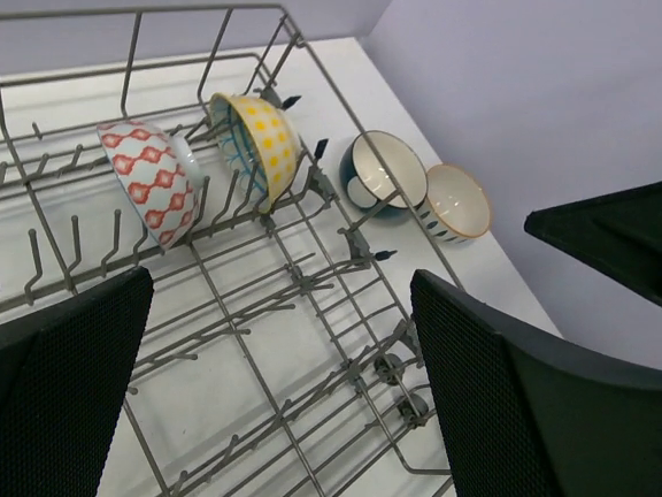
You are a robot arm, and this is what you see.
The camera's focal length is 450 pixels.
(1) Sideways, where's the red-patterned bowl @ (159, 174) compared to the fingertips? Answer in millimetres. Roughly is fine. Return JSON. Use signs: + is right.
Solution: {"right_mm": -100}
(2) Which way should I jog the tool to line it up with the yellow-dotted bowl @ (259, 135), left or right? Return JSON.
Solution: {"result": "left"}
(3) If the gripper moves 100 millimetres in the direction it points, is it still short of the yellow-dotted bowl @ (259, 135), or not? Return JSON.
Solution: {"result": true}
